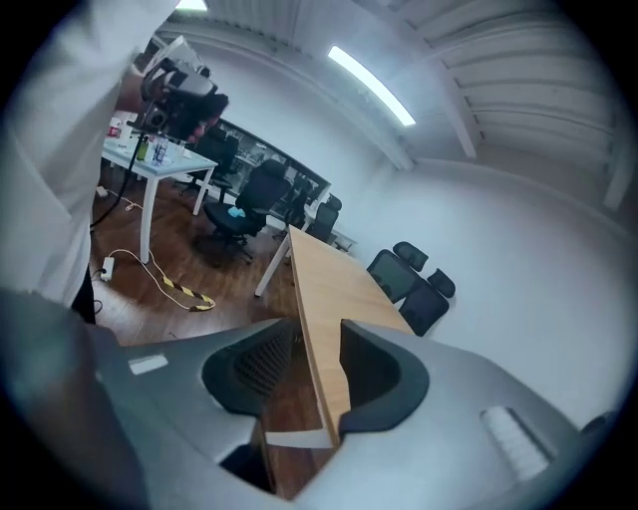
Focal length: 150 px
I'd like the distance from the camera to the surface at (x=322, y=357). 0.29 m
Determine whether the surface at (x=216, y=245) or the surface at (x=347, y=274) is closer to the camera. the surface at (x=347, y=274)
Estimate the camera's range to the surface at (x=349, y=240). 1.99 m
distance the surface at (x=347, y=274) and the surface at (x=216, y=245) 1.18 m
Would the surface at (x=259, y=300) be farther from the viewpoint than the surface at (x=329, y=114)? no
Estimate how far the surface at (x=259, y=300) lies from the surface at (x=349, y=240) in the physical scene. 1.37 m
